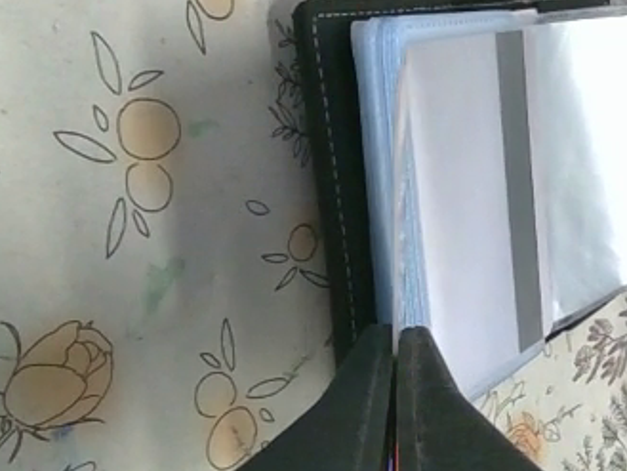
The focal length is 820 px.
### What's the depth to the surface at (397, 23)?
About 16.7cm

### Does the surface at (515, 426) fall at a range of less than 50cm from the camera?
Yes

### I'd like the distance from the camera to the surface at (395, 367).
About 12.2cm

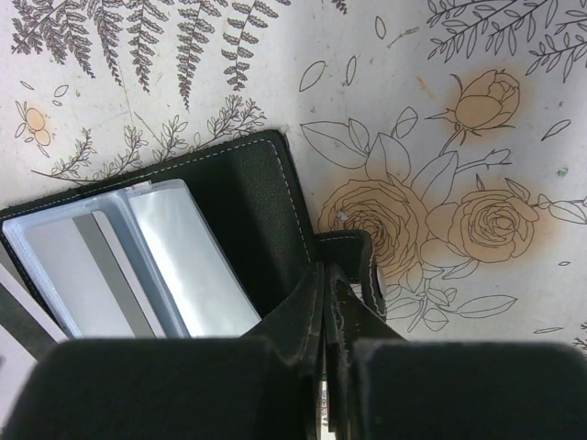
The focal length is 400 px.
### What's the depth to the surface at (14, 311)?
About 19.4cm

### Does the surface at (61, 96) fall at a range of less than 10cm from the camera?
No

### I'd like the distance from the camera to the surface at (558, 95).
About 10.7cm

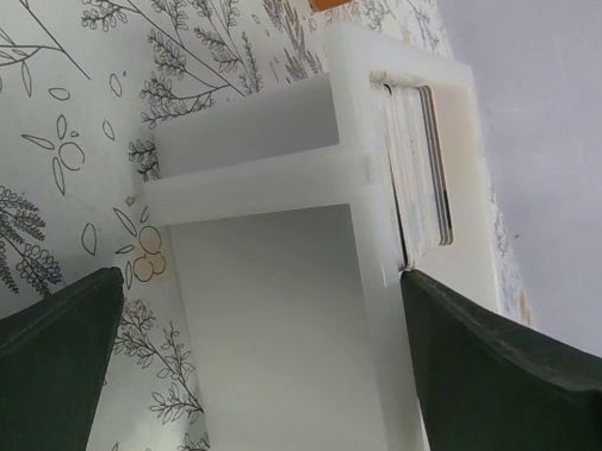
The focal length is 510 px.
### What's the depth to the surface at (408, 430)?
About 13.1cm

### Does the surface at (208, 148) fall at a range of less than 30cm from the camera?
Yes

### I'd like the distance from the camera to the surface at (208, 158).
About 15.6cm

